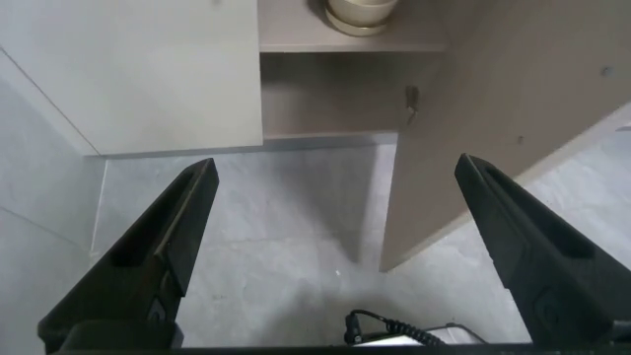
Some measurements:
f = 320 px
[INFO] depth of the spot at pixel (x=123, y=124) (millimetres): 692
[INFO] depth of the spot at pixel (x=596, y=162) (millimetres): 1085
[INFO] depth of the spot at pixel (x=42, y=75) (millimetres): 546
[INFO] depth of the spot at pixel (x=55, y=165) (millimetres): 662
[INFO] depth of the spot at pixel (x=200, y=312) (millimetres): 759
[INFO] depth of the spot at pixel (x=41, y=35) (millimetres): 480
